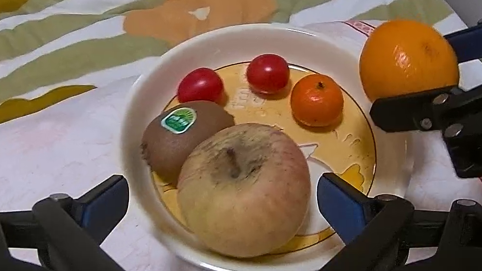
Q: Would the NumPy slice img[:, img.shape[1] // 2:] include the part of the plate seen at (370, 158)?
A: yes
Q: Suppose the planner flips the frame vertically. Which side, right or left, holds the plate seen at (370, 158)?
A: right
